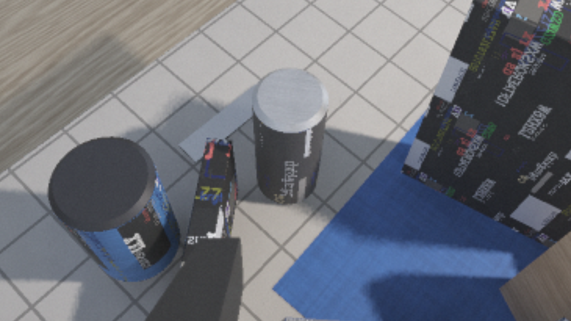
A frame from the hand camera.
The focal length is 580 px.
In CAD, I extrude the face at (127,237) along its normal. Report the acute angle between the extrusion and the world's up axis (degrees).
90 deg
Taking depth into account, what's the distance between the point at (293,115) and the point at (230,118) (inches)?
6.3 inches
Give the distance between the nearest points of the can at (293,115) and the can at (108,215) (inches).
2.9 inches
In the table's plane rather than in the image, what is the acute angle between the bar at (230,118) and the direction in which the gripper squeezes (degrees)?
46 deg
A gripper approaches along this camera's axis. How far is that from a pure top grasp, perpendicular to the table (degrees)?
26 deg
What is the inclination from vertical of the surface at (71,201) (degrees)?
90 deg
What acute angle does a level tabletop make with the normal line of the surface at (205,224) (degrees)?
90 deg
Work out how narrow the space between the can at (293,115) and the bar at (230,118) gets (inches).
1.6 inches
